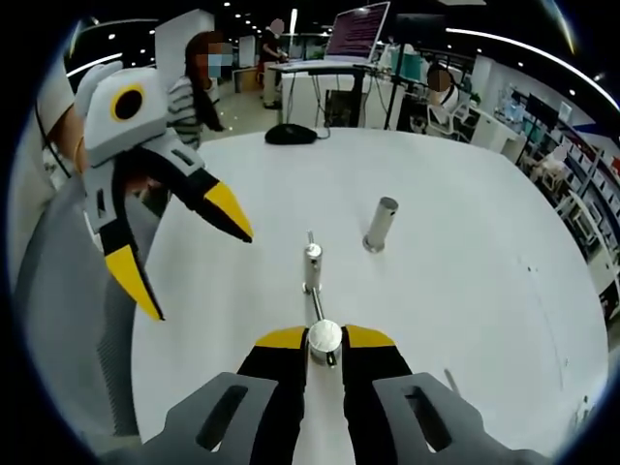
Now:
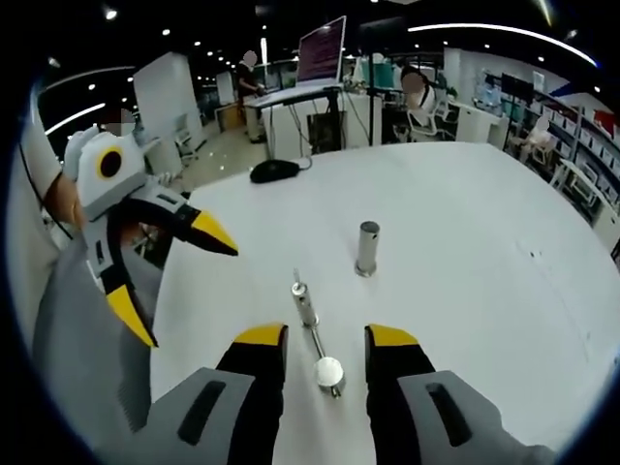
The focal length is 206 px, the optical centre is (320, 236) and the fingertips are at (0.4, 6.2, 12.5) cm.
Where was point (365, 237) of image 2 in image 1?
[382, 213]
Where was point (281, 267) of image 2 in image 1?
[289, 229]
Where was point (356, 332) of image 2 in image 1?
[357, 306]
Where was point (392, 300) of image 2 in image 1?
[396, 281]
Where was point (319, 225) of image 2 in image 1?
[332, 194]
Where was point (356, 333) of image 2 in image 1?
[357, 307]
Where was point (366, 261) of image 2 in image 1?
[377, 237]
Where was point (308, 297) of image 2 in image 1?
[320, 261]
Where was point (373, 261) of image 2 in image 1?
[383, 238]
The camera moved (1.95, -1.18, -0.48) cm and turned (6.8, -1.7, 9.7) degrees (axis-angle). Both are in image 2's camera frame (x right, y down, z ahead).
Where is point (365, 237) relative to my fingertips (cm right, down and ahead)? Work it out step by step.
Same point in image 1: (382, 213)
Lens distortion: too large to triangulate
Depth by eye ≈ 19.8 cm
Right of the camera = (x - centre x) · depth / focal length = (365 - 320) · 19.8 / 206 = 4.3 cm
Down from the camera = (y - centre y) · depth / focal length = (237 - 236) · 19.8 / 206 = 0.1 cm
Offset = (right, down, depth) - fingertips = (4.3, 0.1, 19.8) - (0.4, 6.2, 12.5) = (3.9, -6.1, 7.3) cm
Between the fingers? no
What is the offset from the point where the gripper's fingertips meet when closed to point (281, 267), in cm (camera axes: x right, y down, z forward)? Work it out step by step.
Same point in image 1: (289, 229)
Lens distortion: small
Without the rotation = (289, 229) rotated by (-6.8, 1.7, -9.7) degrees = (296, 258)
Disparity in x = 296 - 281 = 15 px
Pixels from centre = 296 - 320 = -24 px
Depth = (focal length · move right - pixels from centre · move ahead) / disparity = (206 · 1.95 - (-24) · (-0.48)) / 15 = (401.7 - 11.52) / 15 = 390.18 / 15 = 26.0 cm
Right of the camera = (x - centre x) · depth / focal length = (281 - 320) · 26.0 / 206 = -4.9 cm
Down from the camera = (y - centre y) · depth / focal length = (267 - 236) · 26.0 / 206 = 3.9 cm
Offset = (right, down, depth) - fingertips = (-4.9, 3.9, 26.0) - (0.4, 6.2, 12.5) = (-5.3, -2.3, 13.5) cm
Between the fingers? no
